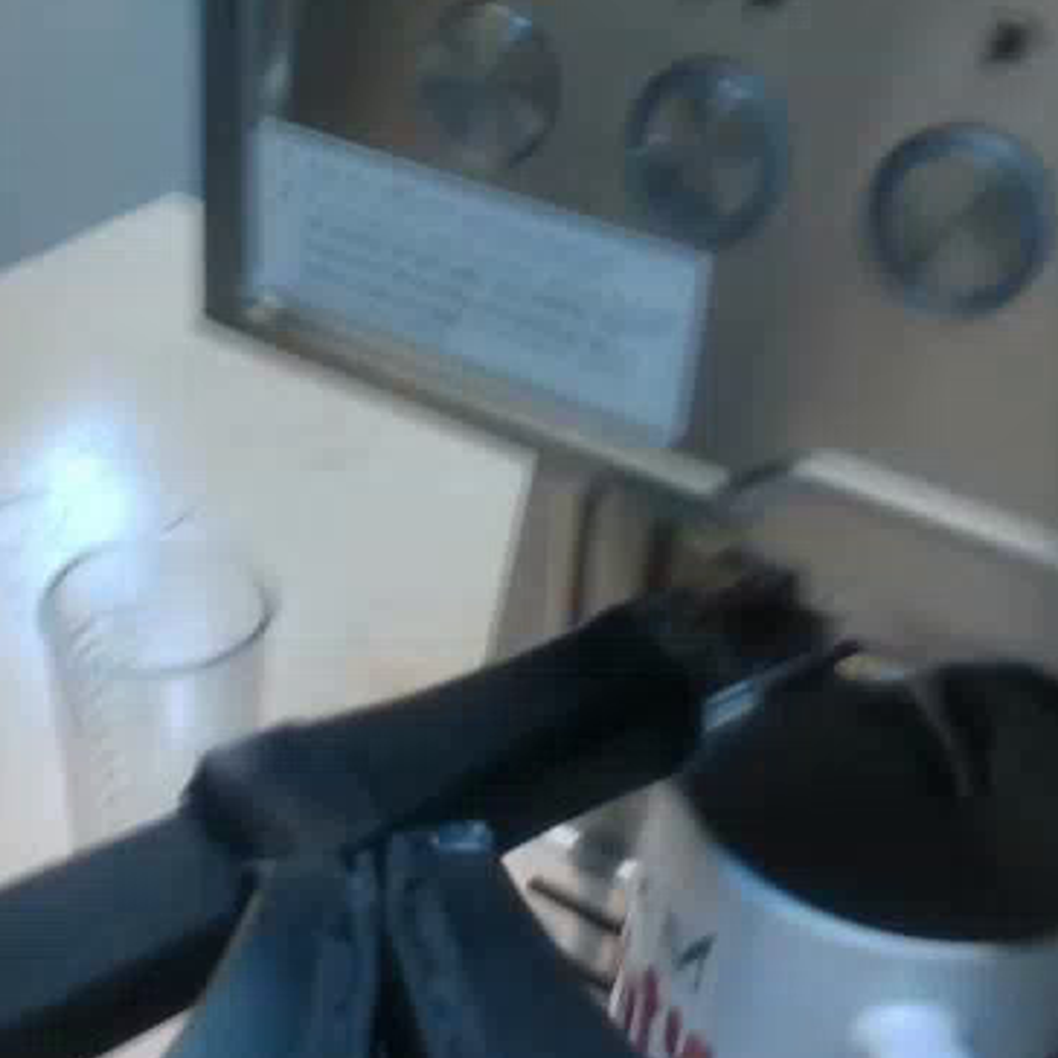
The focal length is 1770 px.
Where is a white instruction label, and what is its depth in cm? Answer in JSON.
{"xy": [524, 292], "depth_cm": 22.9}
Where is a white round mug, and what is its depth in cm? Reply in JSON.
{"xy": [864, 1027], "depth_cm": 28.3}
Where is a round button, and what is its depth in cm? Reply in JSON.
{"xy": [963, 193], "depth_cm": 19.1}
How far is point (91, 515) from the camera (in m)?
0.635
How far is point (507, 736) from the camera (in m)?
0.239
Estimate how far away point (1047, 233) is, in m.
0.187
